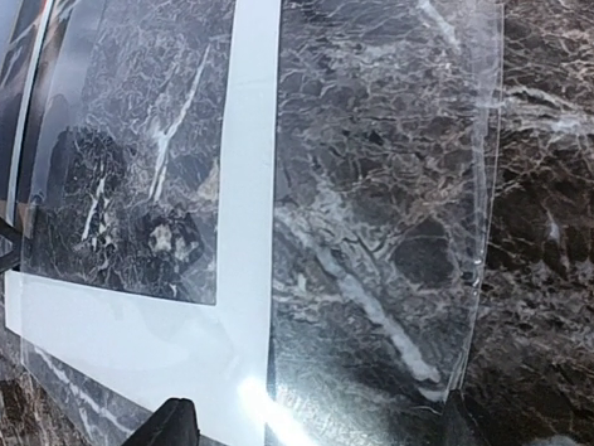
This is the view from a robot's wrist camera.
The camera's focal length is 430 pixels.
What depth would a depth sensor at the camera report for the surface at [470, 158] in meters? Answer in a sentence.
That's 0.101 meters.

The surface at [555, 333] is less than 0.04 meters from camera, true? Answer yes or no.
No.

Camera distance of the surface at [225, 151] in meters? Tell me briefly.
0.154 meters.

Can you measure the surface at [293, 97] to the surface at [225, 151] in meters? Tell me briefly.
Approximately 0.034 meters.

